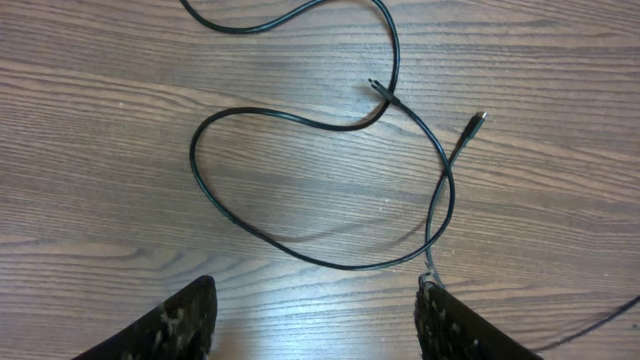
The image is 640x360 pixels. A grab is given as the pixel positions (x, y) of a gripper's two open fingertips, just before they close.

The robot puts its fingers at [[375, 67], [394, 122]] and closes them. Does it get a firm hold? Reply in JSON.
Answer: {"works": false, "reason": "slips"}

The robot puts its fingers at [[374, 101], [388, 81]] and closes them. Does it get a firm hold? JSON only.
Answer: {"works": true}

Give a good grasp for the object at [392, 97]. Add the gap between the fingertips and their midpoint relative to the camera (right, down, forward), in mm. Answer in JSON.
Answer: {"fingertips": [[376, 107], [394, 82]], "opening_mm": 30, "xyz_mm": [64, -84, 320]}

